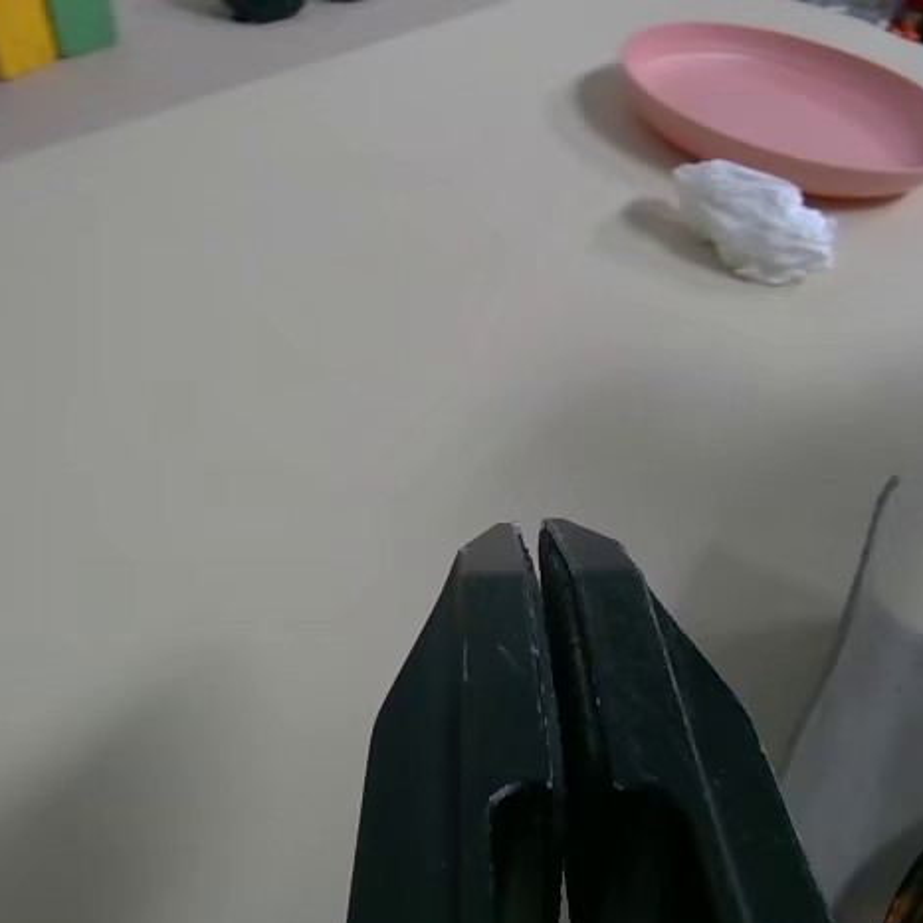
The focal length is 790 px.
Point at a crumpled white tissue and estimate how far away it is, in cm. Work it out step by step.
Pixel: (757, 220)
Opposite edges: (690, 164), (811, 273)
Apparent size = √((811 − 690)² + (273 − 164)²) = 163 px
Real size ≈ 6.8 cm
Distance = focal length × real size / apparent size = 790 × 6.8 / 163 = 33.0 cm
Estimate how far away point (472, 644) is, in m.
0.069
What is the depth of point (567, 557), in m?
0.080
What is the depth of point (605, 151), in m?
0.388
